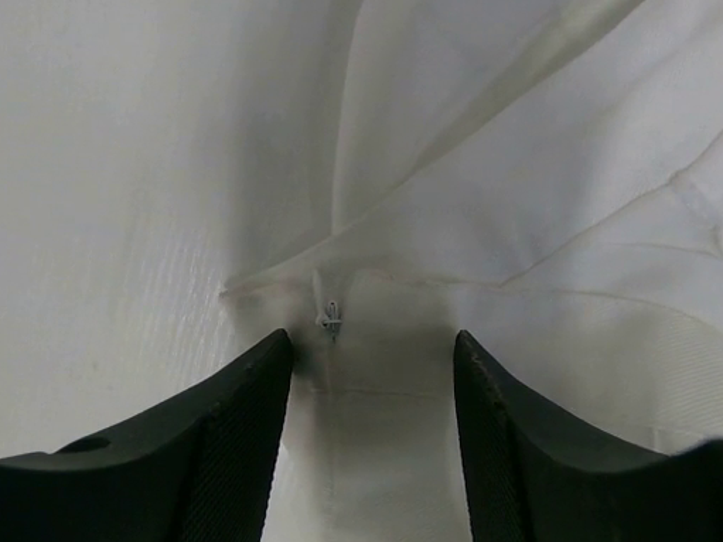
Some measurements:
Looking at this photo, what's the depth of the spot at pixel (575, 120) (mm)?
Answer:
Roughly 136 millimetres.
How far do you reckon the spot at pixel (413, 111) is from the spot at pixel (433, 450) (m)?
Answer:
Around 0.093 metres, point to point.
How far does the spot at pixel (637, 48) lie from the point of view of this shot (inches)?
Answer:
It's 5.2 inches away.
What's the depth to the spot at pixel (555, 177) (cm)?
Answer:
The camera is 13.9 centimetres from the spot at pixel (555, 177).
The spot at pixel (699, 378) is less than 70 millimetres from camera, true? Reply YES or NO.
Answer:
NO.
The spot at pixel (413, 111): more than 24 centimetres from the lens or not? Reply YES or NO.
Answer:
NO.
